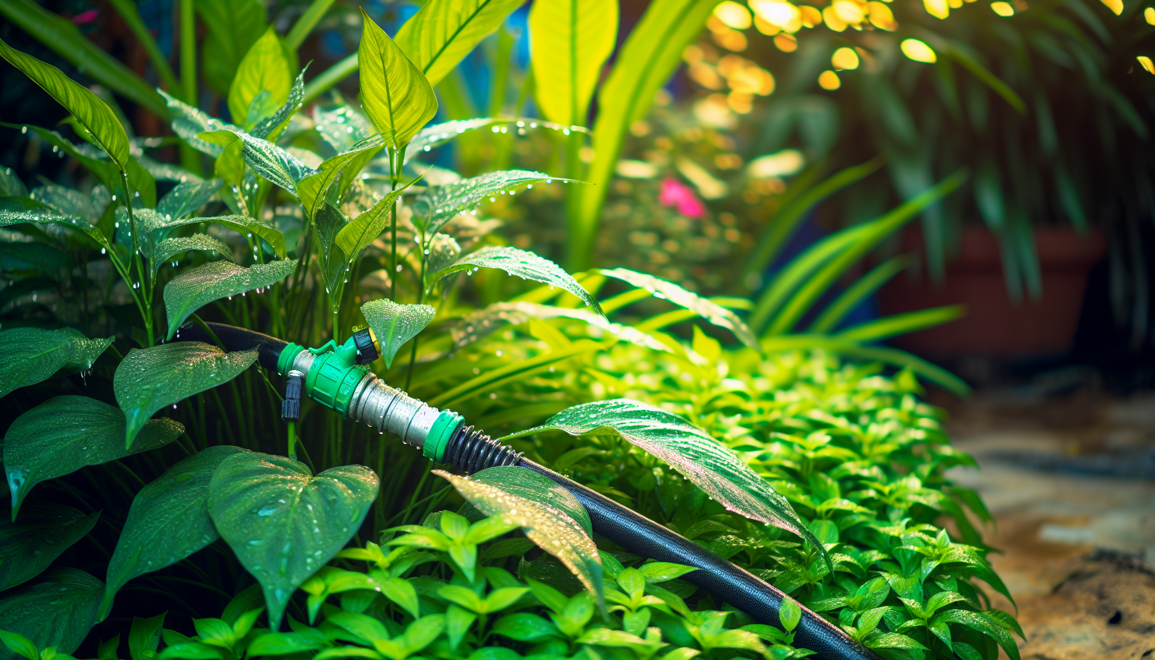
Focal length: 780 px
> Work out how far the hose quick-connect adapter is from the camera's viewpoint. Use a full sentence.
The distance from the camera to the hose quick-connect adapter is 18.6 inches.
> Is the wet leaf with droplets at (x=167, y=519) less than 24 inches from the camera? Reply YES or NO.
YES.
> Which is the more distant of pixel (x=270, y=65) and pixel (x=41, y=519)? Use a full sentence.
Between pixel (x=270, y=65) and pixel (x=41, y=519), the greater distance from the camera belongs to pixel (x=270, y=65).
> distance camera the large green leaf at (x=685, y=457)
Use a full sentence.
The camera's distance to the large green leaf at (x=685, y=457) comes out to 17.8 inches.
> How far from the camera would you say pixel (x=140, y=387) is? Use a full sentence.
Pixel (x=140, y=387) is at a depth of 16.1 inches.
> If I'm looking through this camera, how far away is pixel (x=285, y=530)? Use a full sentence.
The scene depth at pixel (x=285, y=530) is 15.0 inches.
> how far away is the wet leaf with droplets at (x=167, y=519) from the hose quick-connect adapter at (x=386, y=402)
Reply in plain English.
Straight-line distance, the hose quick-connect adapter at (x=386, y=402) to the wet leaf with droplets at (x=167, y=519): 5.1 inches.
